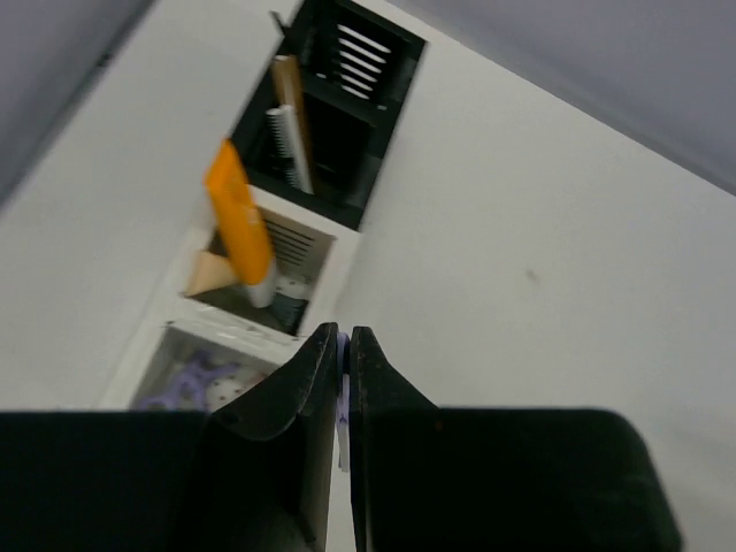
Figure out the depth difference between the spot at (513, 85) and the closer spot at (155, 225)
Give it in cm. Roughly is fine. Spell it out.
Seventeen centimetres.
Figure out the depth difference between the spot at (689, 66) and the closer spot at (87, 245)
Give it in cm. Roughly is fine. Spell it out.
Fifteen centimetres.
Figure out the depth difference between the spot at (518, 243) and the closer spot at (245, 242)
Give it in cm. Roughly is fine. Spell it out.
Twenty-two centimetres.
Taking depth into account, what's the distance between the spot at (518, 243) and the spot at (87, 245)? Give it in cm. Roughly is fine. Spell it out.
Forty-two centimetres.
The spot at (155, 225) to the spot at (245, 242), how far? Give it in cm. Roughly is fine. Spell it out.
Seventeen centimetres.
